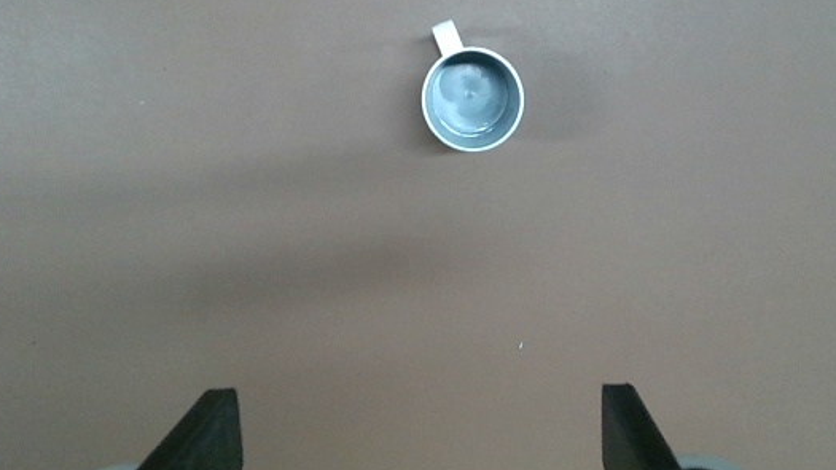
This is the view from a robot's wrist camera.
### what's the forward distance to the cup seen at (472, 93) from the fingertips along the tool axis
42.9 cm

### Calculate the tool-frame translation, excluding approach, that aligns the gripper with the cup seen at (472, 93).
right: 2.2 cm / up: 8.4 cm

